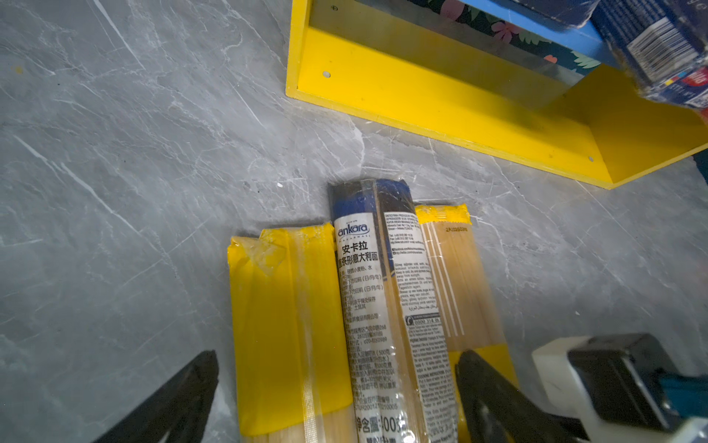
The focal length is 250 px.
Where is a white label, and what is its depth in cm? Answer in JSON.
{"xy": [411, 266], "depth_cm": 20.4}
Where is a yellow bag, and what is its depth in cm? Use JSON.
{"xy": [293, 383], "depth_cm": 16.3}
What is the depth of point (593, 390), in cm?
12.1
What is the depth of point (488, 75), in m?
0.393
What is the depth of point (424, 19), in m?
0.431
